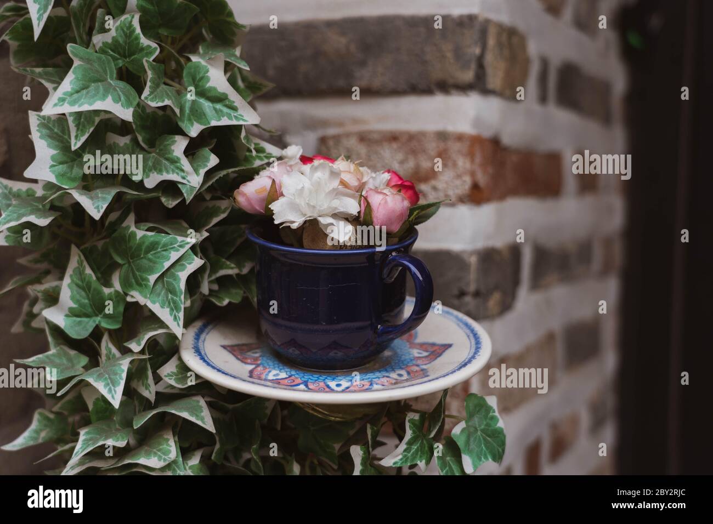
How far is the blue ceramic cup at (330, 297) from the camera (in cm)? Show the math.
Edges: (256, 294), (434, 294)
Physical size ~ 12.8 cm
Size in pixels = 434 - 256 = 178 px
Focal length ~ 610 px
Distance = focal length * physical size / size in pixels = 610 * 12.8 / 178 = 43.9 cm
